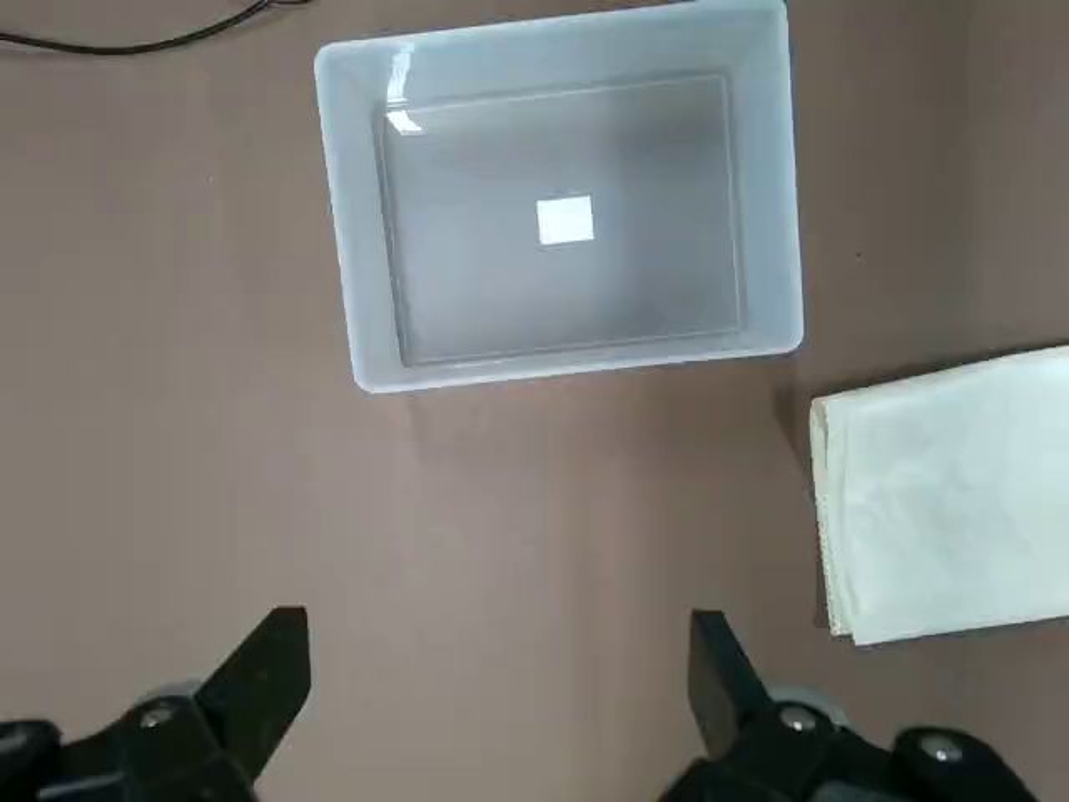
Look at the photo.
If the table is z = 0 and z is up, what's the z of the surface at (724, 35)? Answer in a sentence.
The surface at (724, 35) is 0.061 m above the table.
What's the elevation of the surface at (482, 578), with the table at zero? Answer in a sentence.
The surface at (482, 578) is 0.000 m above the table.
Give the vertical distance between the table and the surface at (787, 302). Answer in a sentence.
Relative to the table, the height of the surface at (787, 302) is 0.089 m.
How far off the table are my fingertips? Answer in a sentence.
The fingertips are 0.418 m off the table.
